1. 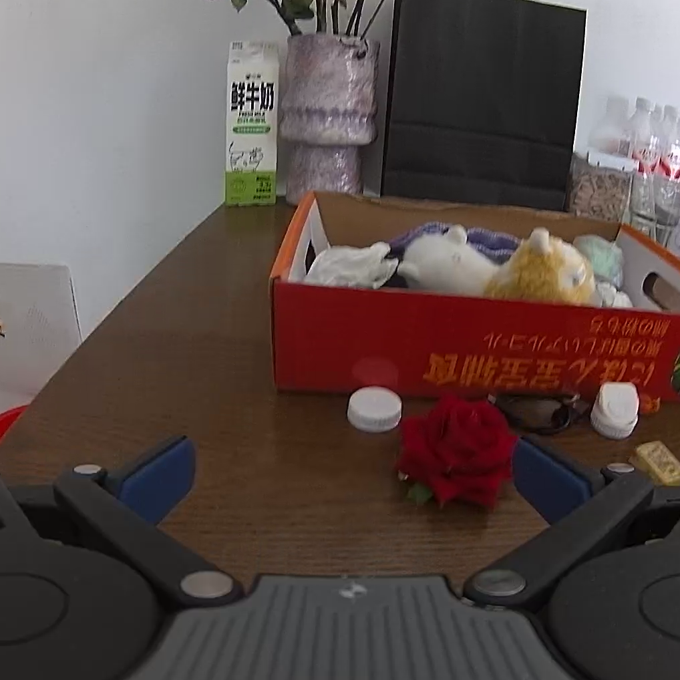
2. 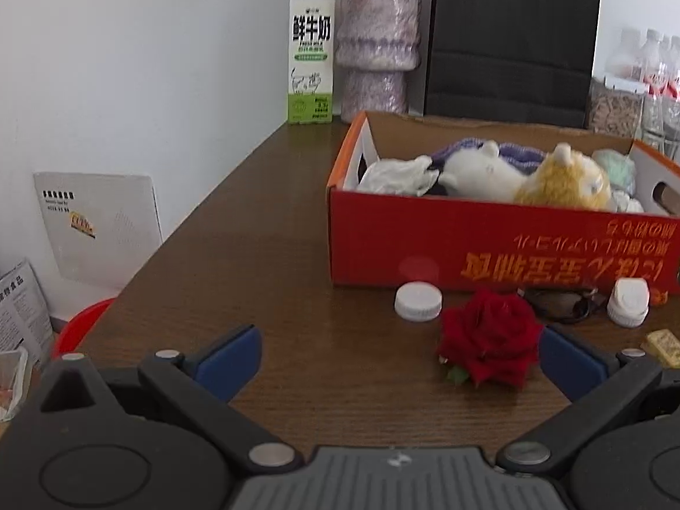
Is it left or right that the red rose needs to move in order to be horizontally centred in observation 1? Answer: left
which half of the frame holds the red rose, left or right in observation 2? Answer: right
